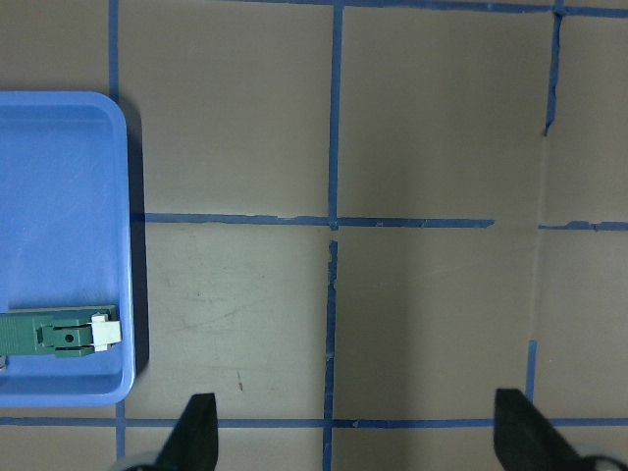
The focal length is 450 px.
depth from camera for pixel (x=346, y=195)
A) 77.1 centimeters
B) 51.3 centimeters
C) 115.8 centimeters
D) 174.1 centimeters
B
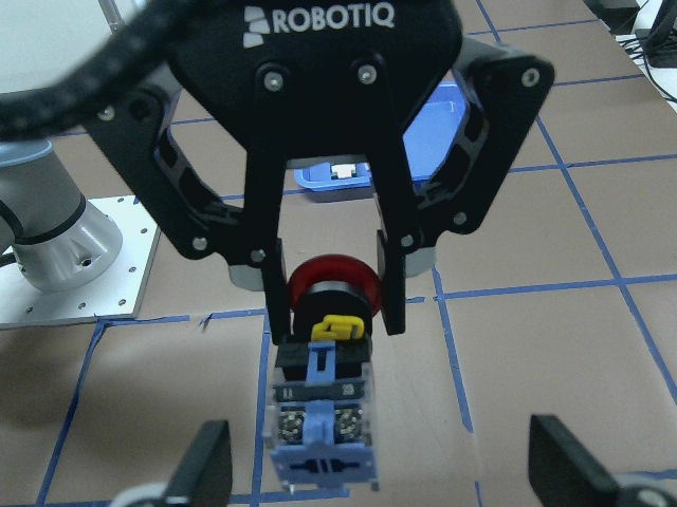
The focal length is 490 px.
depth from camera for pixel (x=10, y=433)
A) 27.0 centimeters
B) 40.3 centimeters
C) 60.3 centimeters
D) 18.1 centimeters
C
